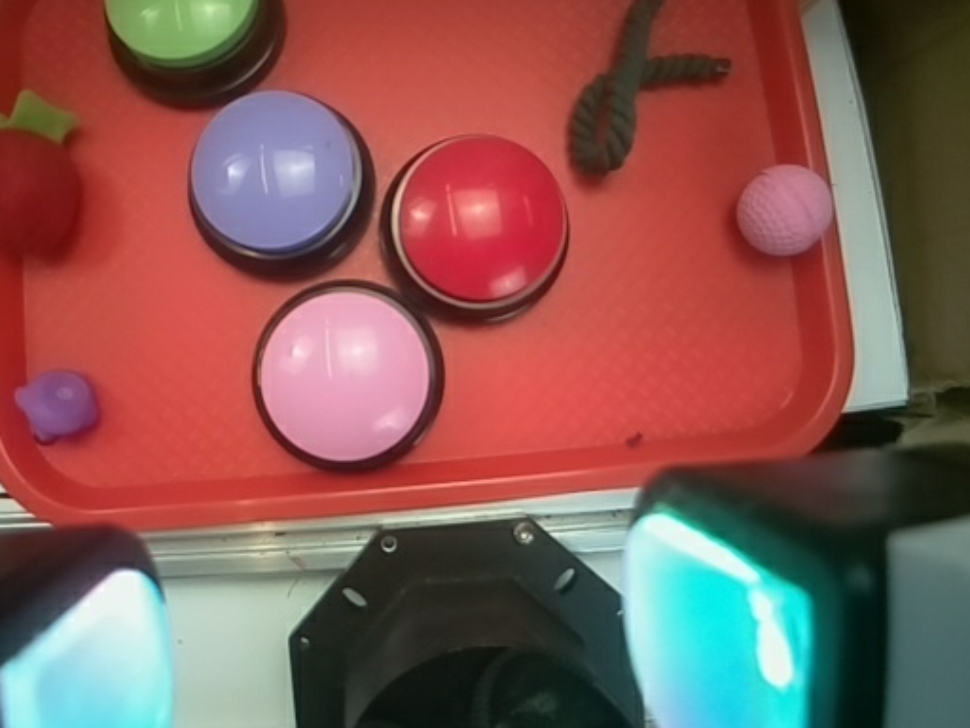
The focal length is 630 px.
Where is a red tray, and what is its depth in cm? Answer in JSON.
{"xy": [779, 355], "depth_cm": 29.7}
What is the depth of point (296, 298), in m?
0.279
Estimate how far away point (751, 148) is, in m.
0.305
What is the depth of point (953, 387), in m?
0.283
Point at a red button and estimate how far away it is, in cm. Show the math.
Location: (476, 224)
Opposite edges: (418, 285), (540, 163)
Apparent size = sqrt((540 - 418)^2 + (285 - 163)^2) = 173 px
Real size ≈ 7.7 cm
Depth = focal length * real size / apparent size = 630 * 7.7 / 173 = 28.0 cm
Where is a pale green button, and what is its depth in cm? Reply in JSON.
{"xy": [186, 2], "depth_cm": 28.5}
